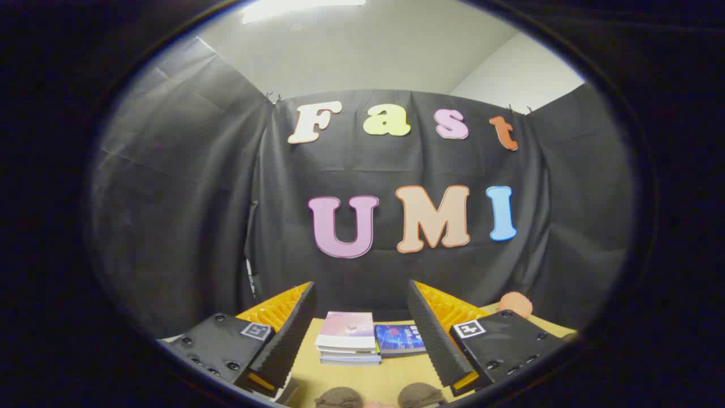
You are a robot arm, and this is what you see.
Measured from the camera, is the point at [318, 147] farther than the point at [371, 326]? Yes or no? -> Yes
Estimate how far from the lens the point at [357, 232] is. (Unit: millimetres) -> About 813 millimeters
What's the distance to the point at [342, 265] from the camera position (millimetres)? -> About 803 millimeters
